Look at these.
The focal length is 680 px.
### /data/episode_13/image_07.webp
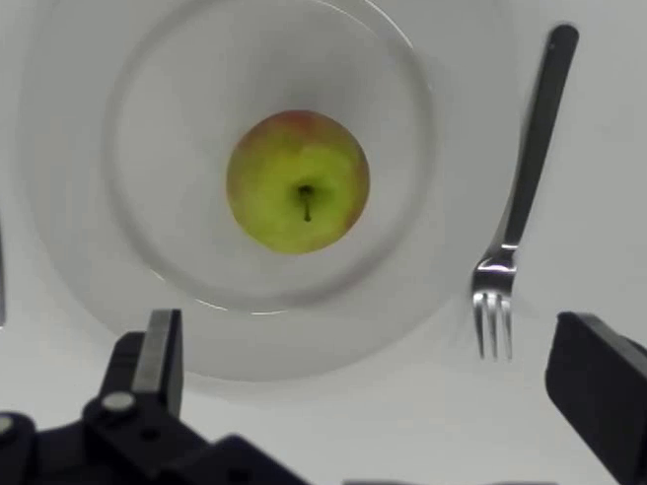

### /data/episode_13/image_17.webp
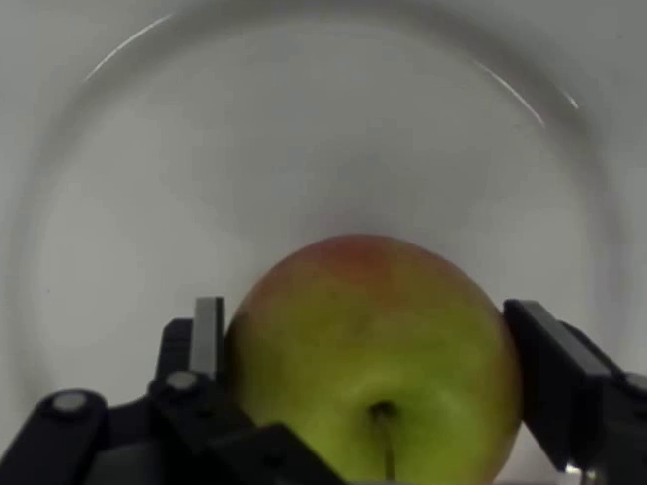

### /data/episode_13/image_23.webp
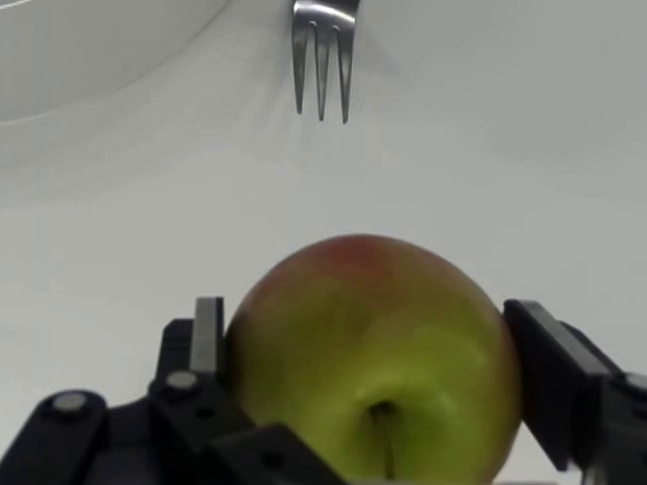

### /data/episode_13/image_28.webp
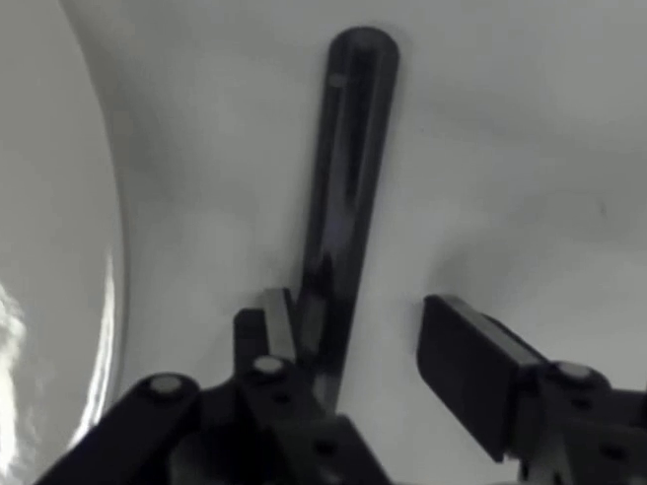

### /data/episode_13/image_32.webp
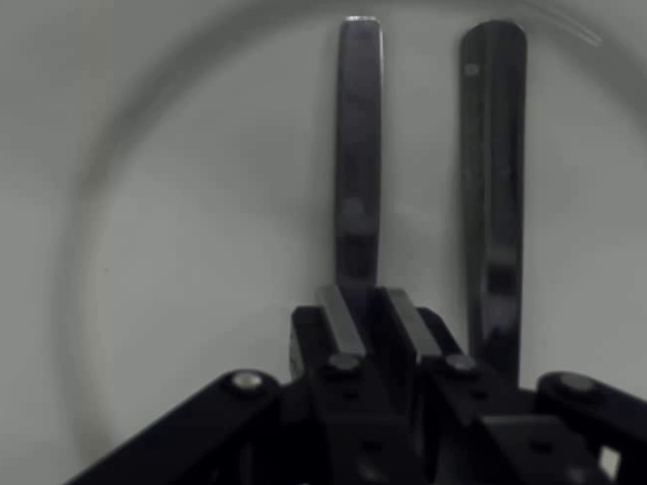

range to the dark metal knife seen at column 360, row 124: 18.0 cm
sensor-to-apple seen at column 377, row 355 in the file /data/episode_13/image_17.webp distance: 13.8 cm
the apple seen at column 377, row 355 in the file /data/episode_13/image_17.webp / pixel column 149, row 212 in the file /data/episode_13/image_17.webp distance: 8.9 cm
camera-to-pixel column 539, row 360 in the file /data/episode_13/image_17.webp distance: 15.1 cm
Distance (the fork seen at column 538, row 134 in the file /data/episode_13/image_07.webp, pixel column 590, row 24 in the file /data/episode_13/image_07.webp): 6.2 cm
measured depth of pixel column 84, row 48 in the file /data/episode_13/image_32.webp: 17.4 cm
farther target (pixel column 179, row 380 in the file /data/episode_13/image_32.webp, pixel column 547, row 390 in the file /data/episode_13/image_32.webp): pixel column 179, row 380 in the file /data/episode_13/image_32.webp
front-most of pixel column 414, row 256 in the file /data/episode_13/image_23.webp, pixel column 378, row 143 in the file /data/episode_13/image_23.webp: pixel column 414, row 256 in the file /data/episode_13/image_23.webp
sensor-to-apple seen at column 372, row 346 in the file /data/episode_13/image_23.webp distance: 13.8 cm
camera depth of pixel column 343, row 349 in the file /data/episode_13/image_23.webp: 13.8 cm
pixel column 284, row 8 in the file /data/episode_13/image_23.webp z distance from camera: 25.2 cm
